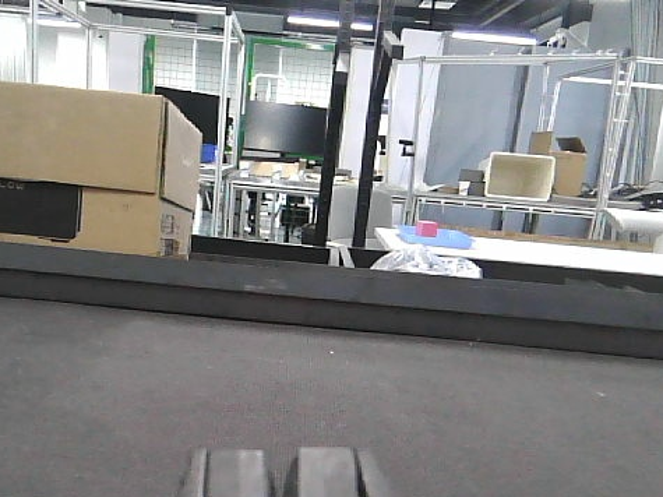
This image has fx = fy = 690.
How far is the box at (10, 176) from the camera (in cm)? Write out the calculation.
True size ≈ 21.1 cm
Endpoints: (4, 241), (19, 84)
Apparent size = √((19 - 4)² + (241 - 84)²) = 158 px
Depth = focal length × true size / apparent size = 690 × 21.1 / 158 = 92.1 cm
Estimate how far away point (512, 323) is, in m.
0.92
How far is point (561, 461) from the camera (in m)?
0.59
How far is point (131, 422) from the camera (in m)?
0.59
